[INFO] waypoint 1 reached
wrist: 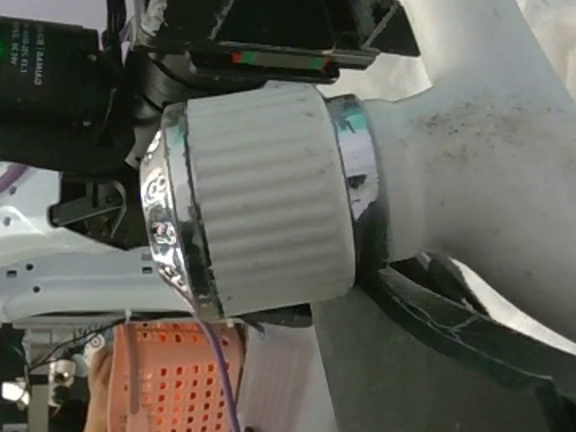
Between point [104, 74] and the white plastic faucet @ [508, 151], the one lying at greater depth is point [104, 74].
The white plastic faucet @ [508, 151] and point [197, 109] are 2 inches apart.
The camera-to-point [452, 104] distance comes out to 5 inches.
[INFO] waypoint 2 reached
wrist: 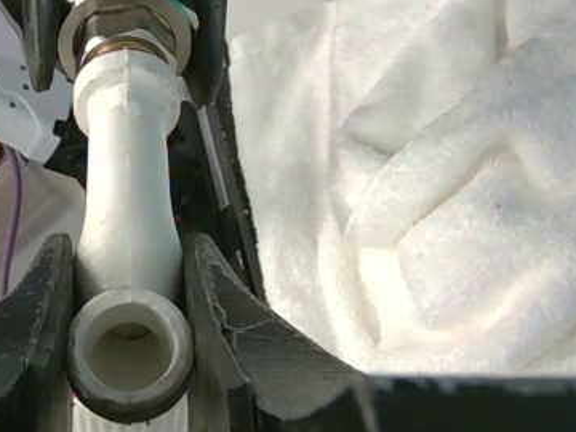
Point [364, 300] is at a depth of 18 inches.
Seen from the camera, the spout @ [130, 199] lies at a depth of 5 inches.
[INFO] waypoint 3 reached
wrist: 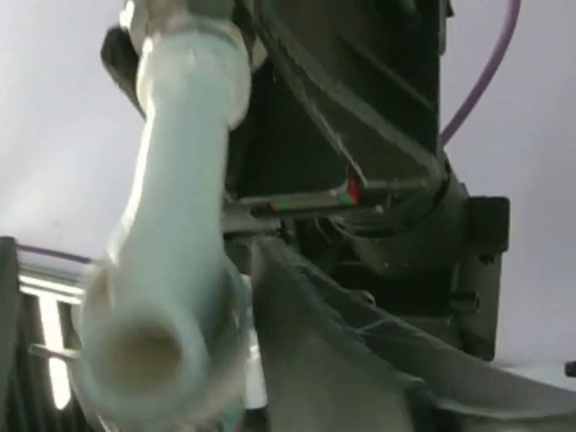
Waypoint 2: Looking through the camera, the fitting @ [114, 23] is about 7 inches away.
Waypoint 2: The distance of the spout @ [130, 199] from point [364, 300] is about 13 inches.
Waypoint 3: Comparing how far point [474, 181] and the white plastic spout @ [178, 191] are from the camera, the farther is point [474, 181].
